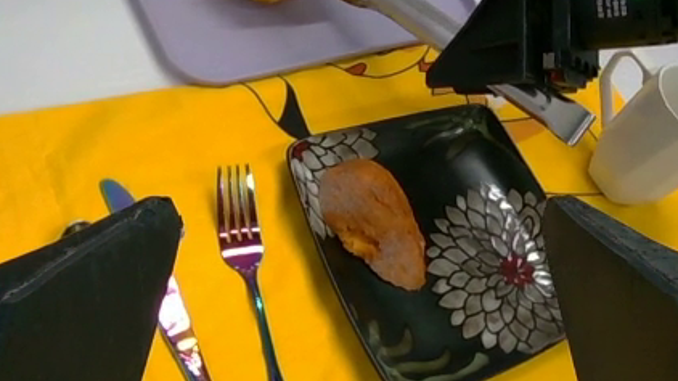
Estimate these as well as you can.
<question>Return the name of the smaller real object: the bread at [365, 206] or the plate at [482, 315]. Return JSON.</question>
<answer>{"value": "bread"}</answer>
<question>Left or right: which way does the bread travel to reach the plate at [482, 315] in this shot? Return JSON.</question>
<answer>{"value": "right"}</answer>
